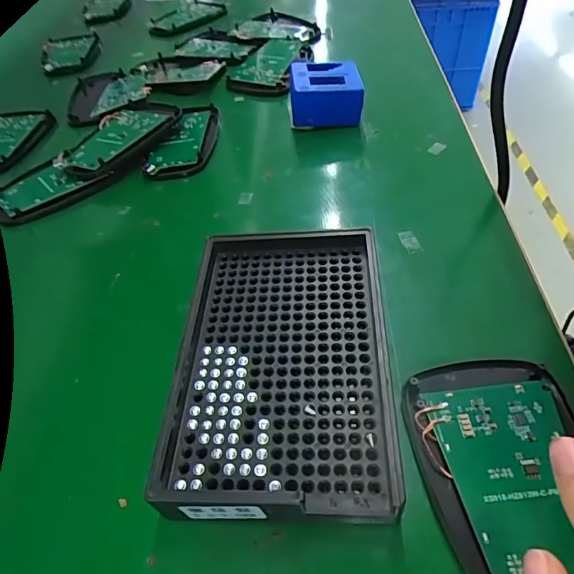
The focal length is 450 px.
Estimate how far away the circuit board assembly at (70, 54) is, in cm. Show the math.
Edge pixels: (40, 60), (100, 49)
Actual span ≈ 6.9 cm
Apparent span = √((100 − 40)² + (60 − 49)²) = 61 px
Distance = focal length × actual span ÷ apparent span = 450 × 6.9 ÷ 61 = 50.9 cm
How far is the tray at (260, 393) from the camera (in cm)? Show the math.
Edge pixels: (274, 233), (274, 516)
Actual span ≈ 12.9 cm
Apparent span = 516 − 233 = 283 px
Distance = focal length × actual span ÷ apparent span = 450 × 12.9 ÷ 283 = 20.5 cm
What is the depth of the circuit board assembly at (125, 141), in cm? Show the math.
Edge pixels: (56, 167), (180, 108)
Actual span ≈ 10.7 cm
Apparent span = √((180 − 56)² + (167 − 108)²) = 137 px
Distance = focal length × actual span ÷ apparent span = 450 × 10.7 ÷ 137 = 35.1 cm
